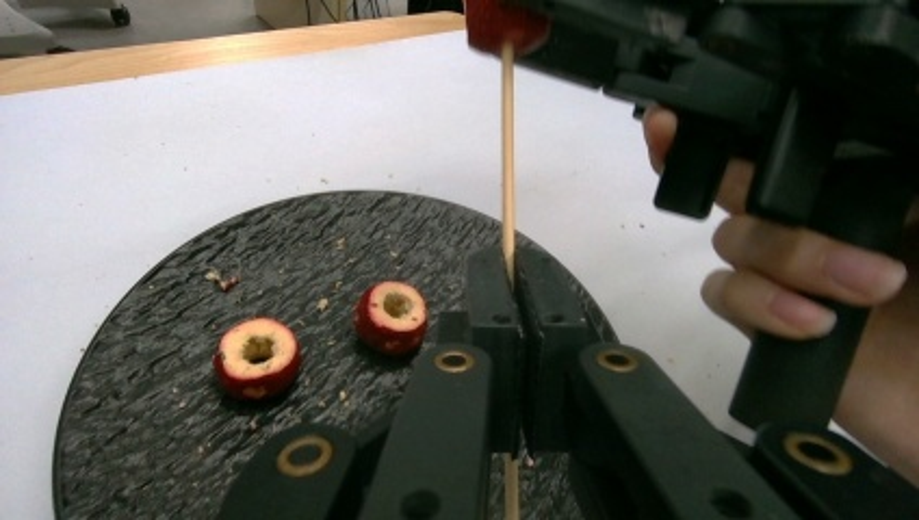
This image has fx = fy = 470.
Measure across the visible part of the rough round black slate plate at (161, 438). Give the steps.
Real size ≈ 19.5 cm
Edge pixels: (55, 465), (478, 213)
Size in pixels = √((478 - 55)² + (465 - 213)²) = 492 px
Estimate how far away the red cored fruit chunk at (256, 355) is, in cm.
17.6
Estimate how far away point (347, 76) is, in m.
0.383
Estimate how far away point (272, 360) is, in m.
0.170
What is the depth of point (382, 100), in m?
0.368
